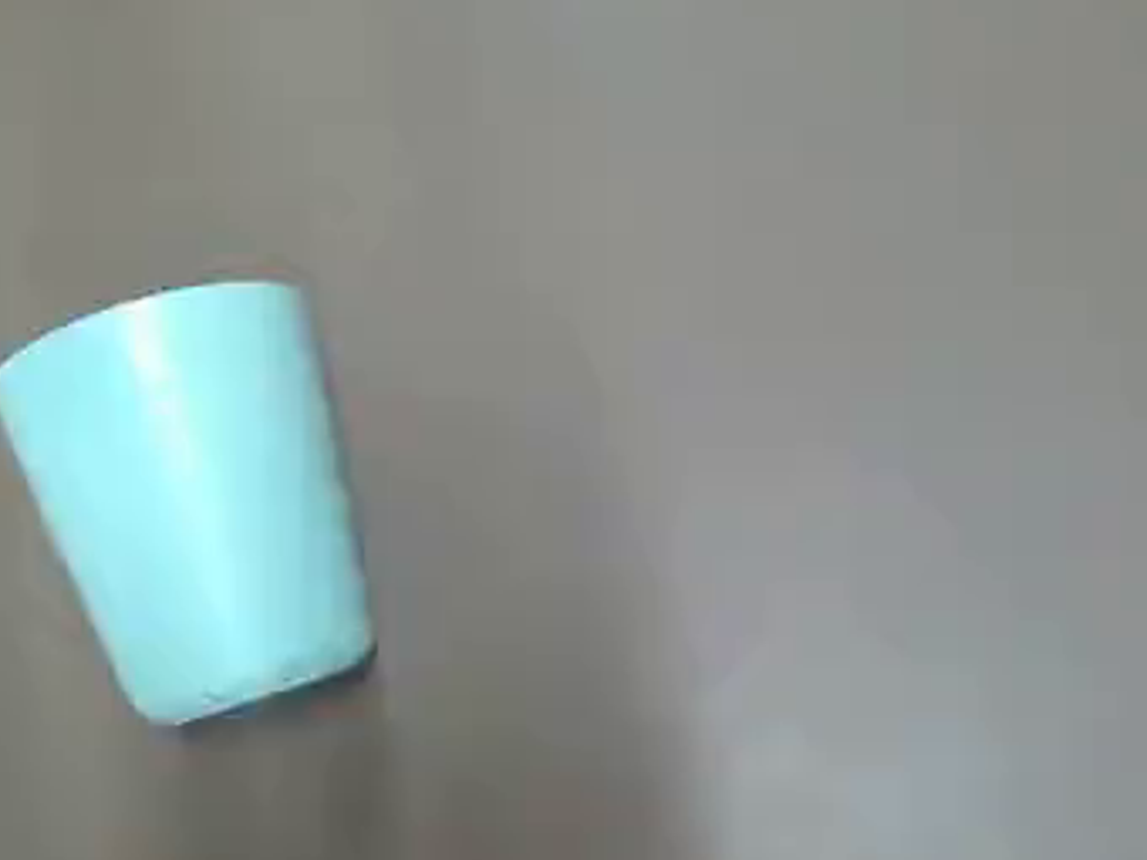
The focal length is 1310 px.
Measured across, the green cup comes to 6.6 cm.
